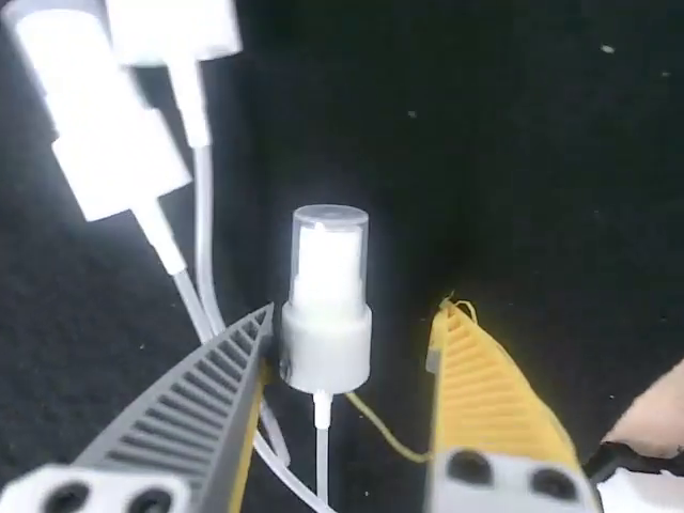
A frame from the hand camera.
The photo places the point at [615, 354] at a depth of 144 millimeters.
In this image, the depth of the point at [302, 96] is roughly 124 millimeters.
Straight-line distance, the point at [615, 354] to the point at [302, 96]: 117 millimeters.
